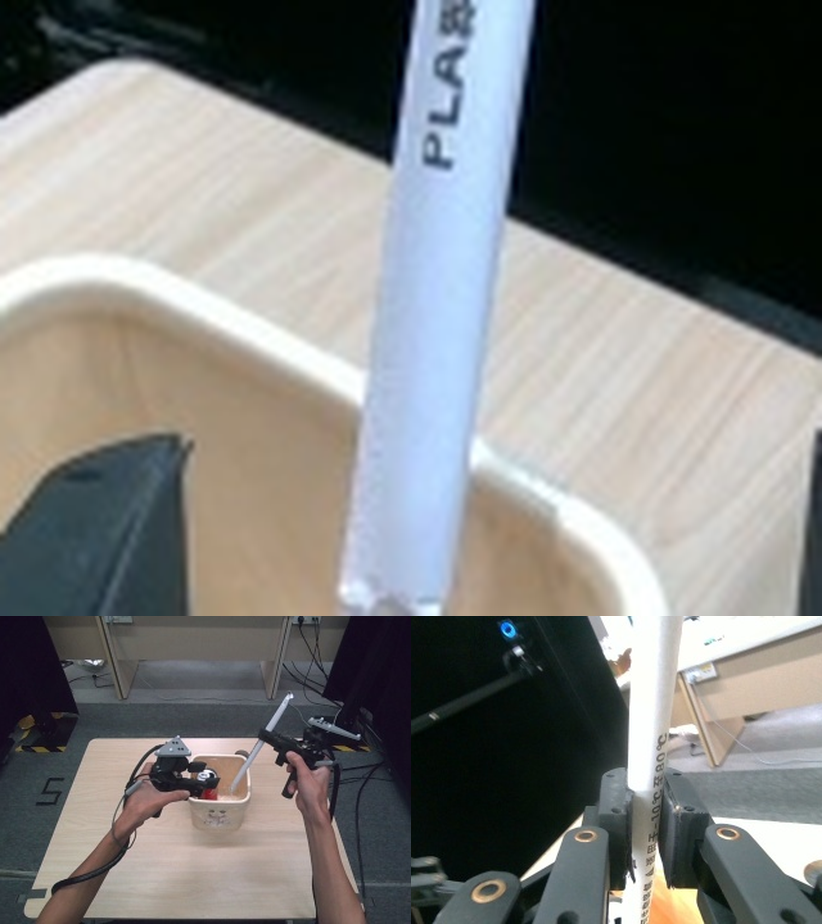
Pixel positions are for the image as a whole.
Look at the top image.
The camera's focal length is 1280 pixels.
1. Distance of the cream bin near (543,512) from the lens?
~23.4 centimetres
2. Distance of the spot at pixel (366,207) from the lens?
~56.1 centimetres
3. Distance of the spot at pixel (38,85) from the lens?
~165.4 centimetres
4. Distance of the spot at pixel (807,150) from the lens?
~105.5 centimetres
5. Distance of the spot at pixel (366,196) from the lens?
~56.8 centimetres
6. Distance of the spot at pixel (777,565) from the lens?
~42.9 centimetres
